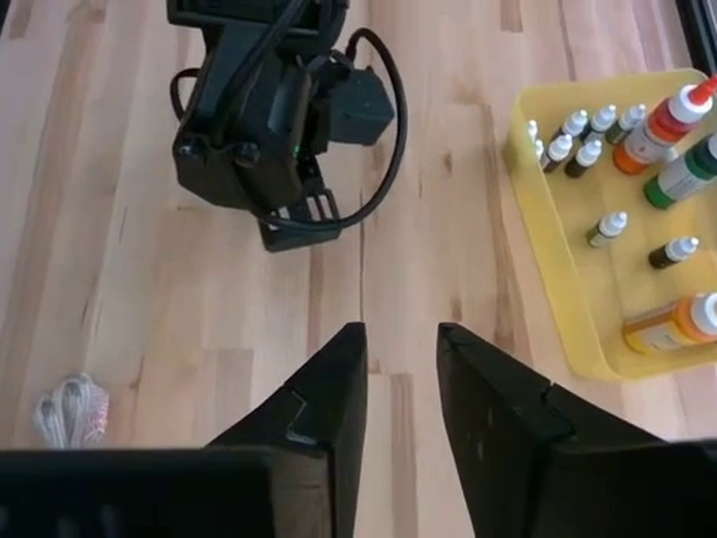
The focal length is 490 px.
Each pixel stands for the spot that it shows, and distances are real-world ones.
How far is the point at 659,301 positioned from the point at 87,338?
1.617 feet

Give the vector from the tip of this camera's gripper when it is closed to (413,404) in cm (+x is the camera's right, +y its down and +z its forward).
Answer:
(3.2, 9.1, 28.5)

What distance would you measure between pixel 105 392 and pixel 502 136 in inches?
16.52

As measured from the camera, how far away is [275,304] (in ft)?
1.360

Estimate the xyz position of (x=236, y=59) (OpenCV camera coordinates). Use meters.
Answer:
(-0.056, -0.097, 0.225)

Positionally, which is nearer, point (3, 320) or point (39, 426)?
point (39, 426)

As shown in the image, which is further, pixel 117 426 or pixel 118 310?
pixel 118 310

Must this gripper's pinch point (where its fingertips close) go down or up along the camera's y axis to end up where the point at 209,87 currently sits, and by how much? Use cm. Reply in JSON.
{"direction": "up", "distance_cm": 10.0}

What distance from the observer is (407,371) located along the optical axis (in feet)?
1.318

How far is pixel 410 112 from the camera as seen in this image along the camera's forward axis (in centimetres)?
48.1

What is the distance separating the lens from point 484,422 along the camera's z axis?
8.3 cm

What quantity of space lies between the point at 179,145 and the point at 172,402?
0.236 m

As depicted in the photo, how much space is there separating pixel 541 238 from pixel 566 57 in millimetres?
232

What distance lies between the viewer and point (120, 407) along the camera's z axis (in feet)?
1.254

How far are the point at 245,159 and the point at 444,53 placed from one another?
0.359 meters

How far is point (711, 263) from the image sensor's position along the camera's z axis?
44.5 cm

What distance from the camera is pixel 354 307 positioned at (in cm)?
41.7

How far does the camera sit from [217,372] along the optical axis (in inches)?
15.52

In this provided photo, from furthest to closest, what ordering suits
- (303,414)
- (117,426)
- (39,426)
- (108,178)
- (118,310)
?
1. (108,178)
2. (118,310)
3. (117,426)
4. (39,426)
5. (303,414)

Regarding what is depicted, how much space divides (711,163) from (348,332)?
1.374ft

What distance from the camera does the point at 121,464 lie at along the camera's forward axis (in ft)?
0.115

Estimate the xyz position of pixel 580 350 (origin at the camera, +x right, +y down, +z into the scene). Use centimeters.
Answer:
(17.8, 6.5, 38.7)

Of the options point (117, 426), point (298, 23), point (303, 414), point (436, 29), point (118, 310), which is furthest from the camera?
point (436, 29)

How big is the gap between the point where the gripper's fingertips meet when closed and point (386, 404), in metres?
0.298

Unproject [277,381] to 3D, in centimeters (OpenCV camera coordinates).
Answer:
(-6.5, 9.1, 39.4)

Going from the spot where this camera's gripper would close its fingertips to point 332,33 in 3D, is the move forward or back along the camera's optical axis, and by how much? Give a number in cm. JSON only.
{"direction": "forward", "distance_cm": 12.4}
